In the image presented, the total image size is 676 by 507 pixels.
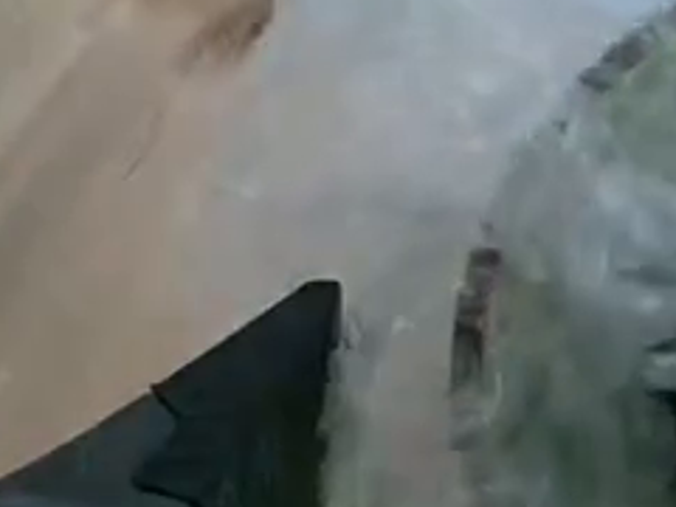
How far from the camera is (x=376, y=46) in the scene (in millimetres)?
226

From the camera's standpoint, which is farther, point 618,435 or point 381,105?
point 381,105

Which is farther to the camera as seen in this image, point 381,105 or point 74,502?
point 381,105

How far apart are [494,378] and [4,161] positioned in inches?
5.35

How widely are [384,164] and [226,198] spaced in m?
0.038

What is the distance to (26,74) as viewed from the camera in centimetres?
20.5

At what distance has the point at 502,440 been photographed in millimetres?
94

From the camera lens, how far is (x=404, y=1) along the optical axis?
0.234m

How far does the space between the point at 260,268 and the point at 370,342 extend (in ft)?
0.091

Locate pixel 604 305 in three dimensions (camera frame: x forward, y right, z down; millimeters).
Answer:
(89, 26, 5)

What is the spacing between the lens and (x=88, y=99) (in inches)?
8.06

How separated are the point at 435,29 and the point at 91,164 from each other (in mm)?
93

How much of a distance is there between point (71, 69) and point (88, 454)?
0.155 m

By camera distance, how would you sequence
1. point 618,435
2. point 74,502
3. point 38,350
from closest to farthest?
point 74,502 → point 618,435 → point 38,350

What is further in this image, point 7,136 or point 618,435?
point 7,136

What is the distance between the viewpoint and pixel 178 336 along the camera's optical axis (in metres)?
0.185

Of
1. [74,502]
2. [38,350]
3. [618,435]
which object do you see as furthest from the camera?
[38,350]

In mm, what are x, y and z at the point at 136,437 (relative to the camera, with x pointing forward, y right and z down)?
(73, -15, 14)

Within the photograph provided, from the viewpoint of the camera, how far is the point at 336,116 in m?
0.215

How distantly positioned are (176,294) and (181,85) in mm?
52

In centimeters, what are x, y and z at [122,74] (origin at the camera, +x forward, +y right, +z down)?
(21.0, -4.9, -4.1)

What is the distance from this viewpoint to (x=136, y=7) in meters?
0.219

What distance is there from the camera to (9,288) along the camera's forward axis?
0.183 meters
